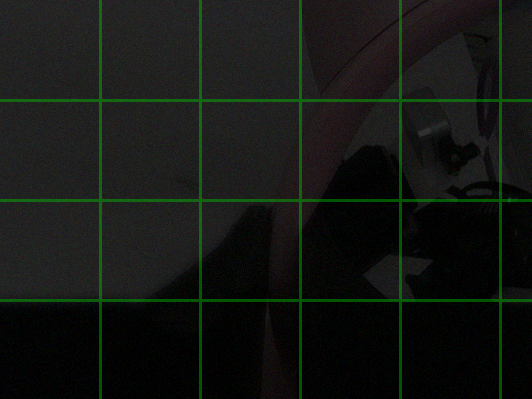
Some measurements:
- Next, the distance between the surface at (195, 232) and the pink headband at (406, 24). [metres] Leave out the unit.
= 0.479
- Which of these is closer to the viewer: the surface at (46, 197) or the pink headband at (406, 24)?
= pink headband at (406, 24)
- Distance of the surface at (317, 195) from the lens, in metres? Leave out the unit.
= 0.129
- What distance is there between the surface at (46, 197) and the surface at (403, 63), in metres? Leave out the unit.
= 0.484
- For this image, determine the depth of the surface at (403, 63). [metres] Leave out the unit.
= 0.123
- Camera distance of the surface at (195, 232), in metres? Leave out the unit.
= 0.579
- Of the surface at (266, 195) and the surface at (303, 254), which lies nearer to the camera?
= surface at (303, 254)
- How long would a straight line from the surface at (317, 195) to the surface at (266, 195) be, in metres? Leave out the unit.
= 0.498
